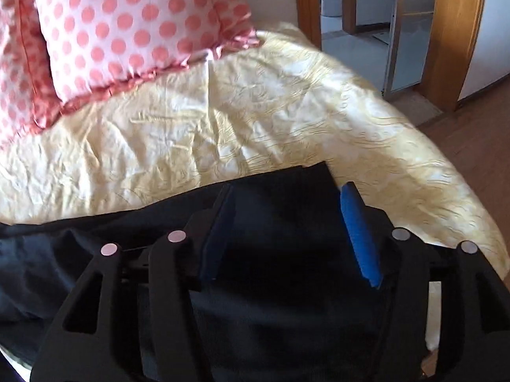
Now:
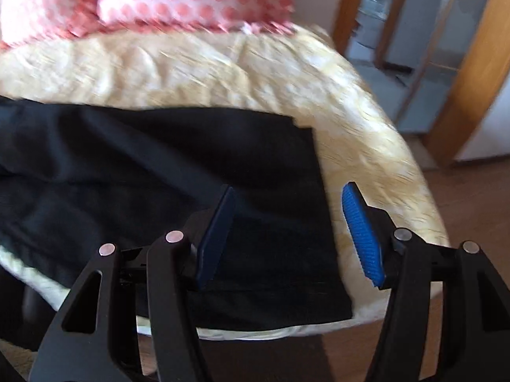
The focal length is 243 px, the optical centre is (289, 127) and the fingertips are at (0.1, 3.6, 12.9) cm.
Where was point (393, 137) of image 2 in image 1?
[414, 138]
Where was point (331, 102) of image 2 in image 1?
[333, 115]
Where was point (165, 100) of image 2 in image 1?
[152, 185]
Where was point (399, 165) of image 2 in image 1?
[430, 169]
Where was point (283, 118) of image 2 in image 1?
[293, 169]
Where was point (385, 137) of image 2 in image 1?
[406, 140]
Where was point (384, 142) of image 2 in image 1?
[407, 146]
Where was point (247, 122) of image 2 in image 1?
[253, 195]
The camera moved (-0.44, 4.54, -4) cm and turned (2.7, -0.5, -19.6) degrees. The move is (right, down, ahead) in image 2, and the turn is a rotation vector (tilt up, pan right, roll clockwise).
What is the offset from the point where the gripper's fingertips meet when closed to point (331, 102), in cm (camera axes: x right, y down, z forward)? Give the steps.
Match in image 1: (333, 115)
Lens distortion: small
Corrected for the turn = (333, 115) rotated by (-2.7, 0.5, 19.6) degrees = (335, 142)
Shift in y = 142 - 102 = 40 px
Pixels from centre = 142 - 127 = 15 px
Depth = (focal length * move down - pixels from centre * move ahead) / shift = (243 * 4.54 - 15 * (-4)) / 40 = (1103.22 - (-60)) / 40 = 1163.22 / 40 = 29.1 cm
Right of the camera ~ 5.2 cm
Down from the camera ~ -3.0 cm
From the fingertips = (right, down, depth) - fingertips = (5.2, -3.0, 29.1) - (0.1, 3.6, 12.9) = (5.1, -6.6, 16.2) cm
Between the fingers? no
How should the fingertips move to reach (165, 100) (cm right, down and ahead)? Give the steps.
Match in image 1: (152, 185)
Lens distortion: too large to triangulate
Depth ~ 23.4 cm
Right of the camera ~ -13.3 cm
Down from the camera ~ -2.9 cm
From the fingertips = (right, down, depth) - fingertips = (-13.3, -2.9, 23.4) - (0.1, 3.6, 12.9) = (-13.4, -6.5, 10.5) cm
Between the fingers? no
